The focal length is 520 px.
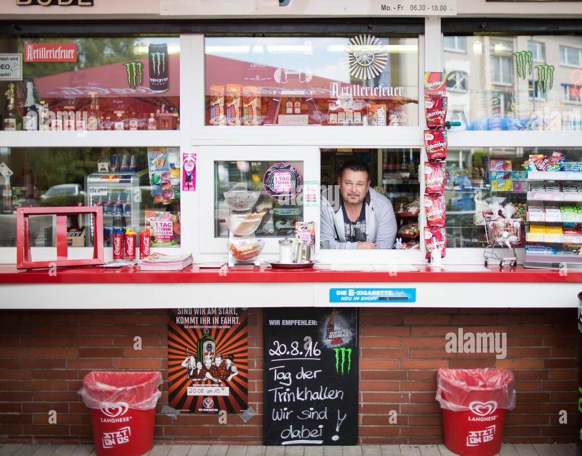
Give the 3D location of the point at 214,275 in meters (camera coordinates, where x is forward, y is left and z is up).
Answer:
(3.35, 0.49, -0.30)

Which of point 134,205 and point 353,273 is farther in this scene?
point 134,205

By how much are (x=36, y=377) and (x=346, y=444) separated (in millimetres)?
2242

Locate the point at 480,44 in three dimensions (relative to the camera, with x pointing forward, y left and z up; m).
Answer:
(3.88, -1.44, 1.39)

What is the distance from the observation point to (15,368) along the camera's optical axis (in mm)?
3749

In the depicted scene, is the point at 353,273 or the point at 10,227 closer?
the point at 353,273

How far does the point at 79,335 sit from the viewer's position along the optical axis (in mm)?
3717

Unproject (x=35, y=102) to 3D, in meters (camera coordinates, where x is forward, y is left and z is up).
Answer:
(4.06, 1.97, 0.97)

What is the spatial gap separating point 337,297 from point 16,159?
2662 millimetres

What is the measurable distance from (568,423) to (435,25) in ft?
9.82

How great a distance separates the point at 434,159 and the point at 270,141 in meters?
1.20

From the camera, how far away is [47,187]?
13.4 ft

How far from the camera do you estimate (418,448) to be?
3.56 meters

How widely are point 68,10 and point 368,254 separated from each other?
9.19ft

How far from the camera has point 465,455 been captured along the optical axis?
3407 millimetres

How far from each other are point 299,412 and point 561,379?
185 centimetres

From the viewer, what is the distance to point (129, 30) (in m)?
3.89

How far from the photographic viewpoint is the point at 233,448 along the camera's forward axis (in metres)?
3.65

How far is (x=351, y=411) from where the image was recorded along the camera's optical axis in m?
3.64

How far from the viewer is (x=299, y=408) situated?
3.66 m
